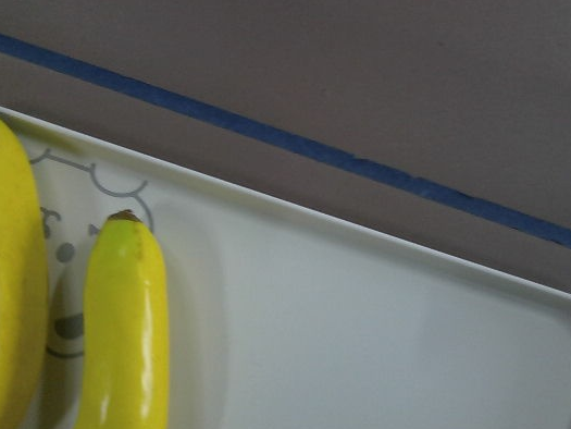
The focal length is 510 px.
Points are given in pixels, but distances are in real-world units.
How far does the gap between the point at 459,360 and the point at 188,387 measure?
0.458ft

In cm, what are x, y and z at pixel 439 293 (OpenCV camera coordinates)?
(8.1, 4.2, 26.7)

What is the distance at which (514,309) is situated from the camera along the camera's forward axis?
26.7 centimetres

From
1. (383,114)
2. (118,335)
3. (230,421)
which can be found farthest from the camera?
(383,114)

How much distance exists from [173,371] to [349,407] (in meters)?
0.091

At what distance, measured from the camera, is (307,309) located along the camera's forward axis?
26.5 centimetres

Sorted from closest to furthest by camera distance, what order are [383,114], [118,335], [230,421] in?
1. [118,335]
2. [230,421]
3. [383,114]

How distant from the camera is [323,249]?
26.8cm

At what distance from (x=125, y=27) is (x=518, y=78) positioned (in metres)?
0.223

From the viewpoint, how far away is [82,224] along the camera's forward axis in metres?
0.267

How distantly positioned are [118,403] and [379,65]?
21.6cm

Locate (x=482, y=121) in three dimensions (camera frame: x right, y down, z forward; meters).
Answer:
(0.110, -0.052, 0.280)

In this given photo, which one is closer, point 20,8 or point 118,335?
point 118,335

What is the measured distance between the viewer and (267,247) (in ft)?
0.878

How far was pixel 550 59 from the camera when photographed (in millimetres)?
285

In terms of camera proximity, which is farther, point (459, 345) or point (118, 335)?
point (459, 345)

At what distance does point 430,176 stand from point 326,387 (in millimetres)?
124

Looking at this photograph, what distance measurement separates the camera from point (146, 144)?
0.898 ft

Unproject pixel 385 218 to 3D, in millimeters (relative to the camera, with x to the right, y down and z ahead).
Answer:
(54, 2, 273)

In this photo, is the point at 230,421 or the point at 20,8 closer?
the point at 230,421

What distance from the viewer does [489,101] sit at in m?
0.281

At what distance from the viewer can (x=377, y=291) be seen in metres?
0.267

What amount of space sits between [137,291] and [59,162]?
0.092 metres
